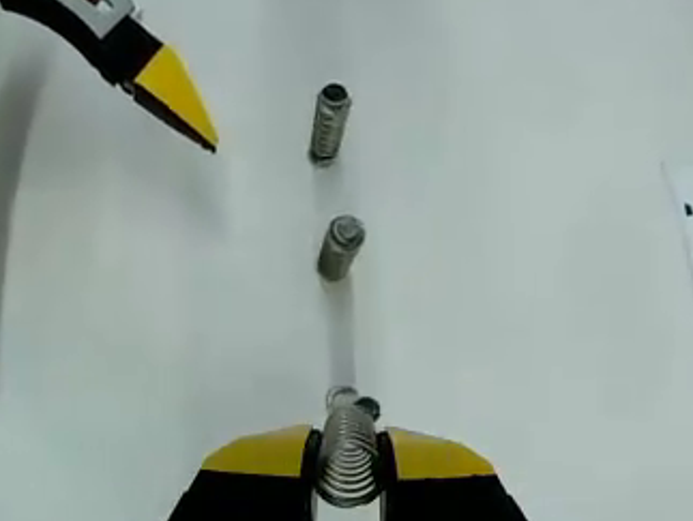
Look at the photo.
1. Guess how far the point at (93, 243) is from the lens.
21.4 centimeters.
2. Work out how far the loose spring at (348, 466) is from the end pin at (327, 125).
15.3 centimeters.
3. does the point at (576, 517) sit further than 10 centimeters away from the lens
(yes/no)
Yes.
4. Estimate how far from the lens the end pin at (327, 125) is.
20.5 centimeters.
